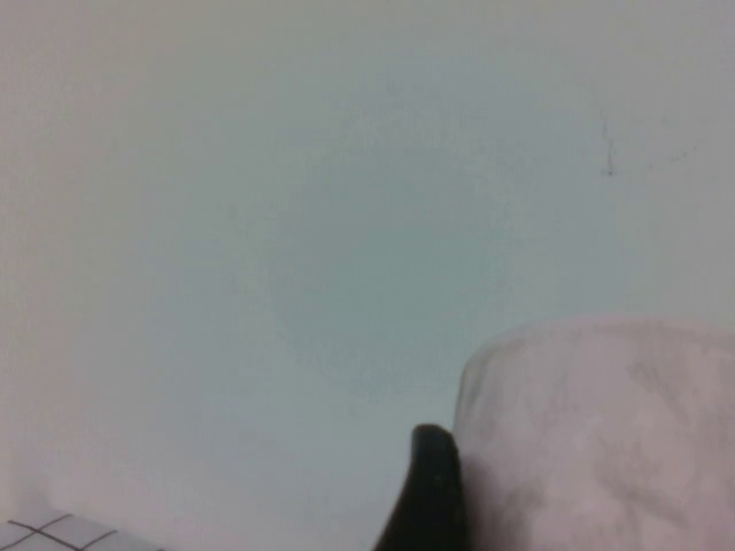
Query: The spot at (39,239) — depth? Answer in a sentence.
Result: It's 406 mm away.
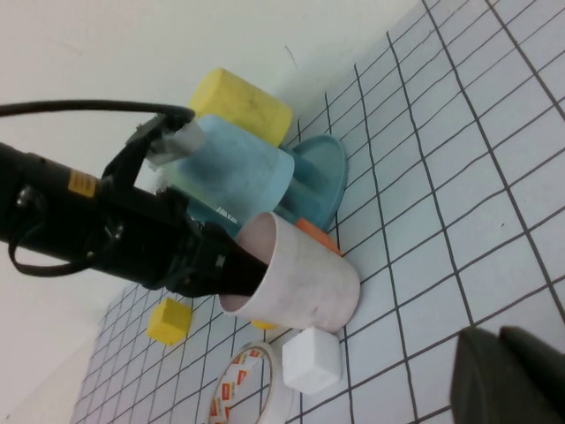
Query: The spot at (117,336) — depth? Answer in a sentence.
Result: It's 741 mm away.
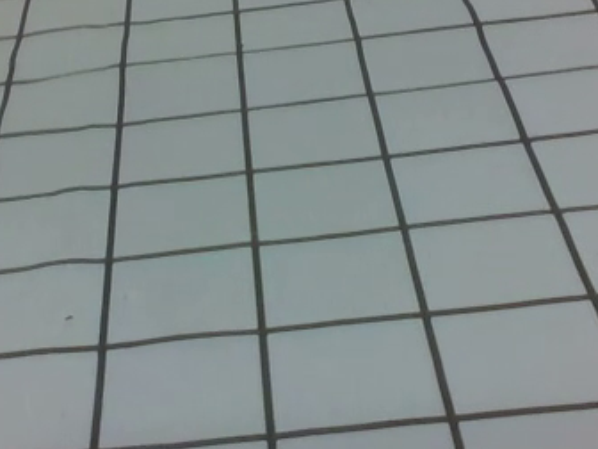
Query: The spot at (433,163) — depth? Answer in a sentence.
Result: It's 368 mm away.
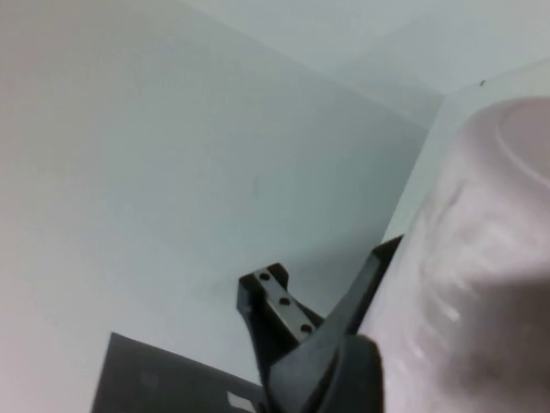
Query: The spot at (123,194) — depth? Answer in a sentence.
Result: It's 1147 mm away.
